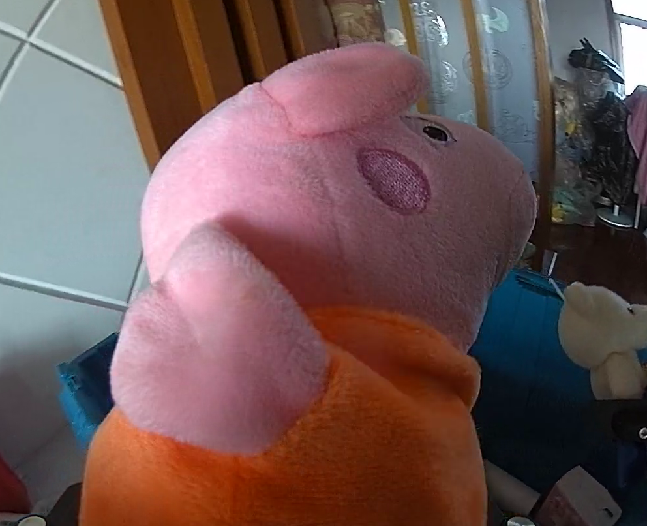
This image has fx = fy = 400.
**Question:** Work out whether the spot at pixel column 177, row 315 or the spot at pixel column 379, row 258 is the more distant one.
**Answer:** The spot at pixel column 379, row 258

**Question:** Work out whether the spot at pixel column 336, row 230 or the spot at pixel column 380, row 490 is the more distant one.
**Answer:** The spot at pixel column 336, row 230

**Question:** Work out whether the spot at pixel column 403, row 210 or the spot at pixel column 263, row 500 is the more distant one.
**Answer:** The spot at pixel column 403, row 210

